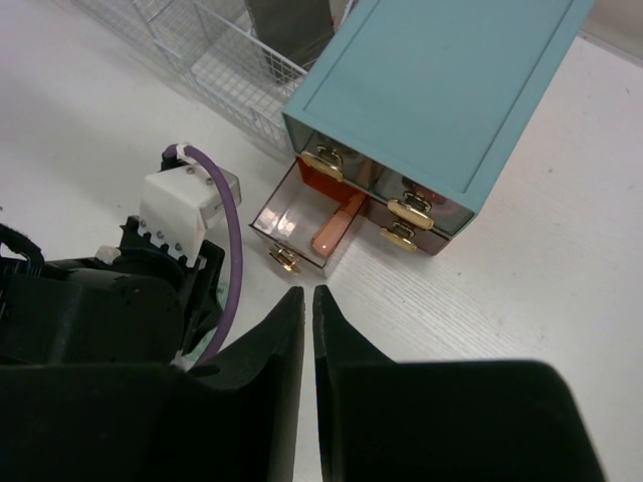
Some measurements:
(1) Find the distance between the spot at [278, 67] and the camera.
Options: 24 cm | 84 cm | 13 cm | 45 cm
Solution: 45 cm
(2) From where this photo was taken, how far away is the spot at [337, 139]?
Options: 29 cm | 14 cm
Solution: 29 cm
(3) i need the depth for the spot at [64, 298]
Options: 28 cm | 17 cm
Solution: 17 cm
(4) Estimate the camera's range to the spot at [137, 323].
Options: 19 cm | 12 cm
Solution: 19 cm
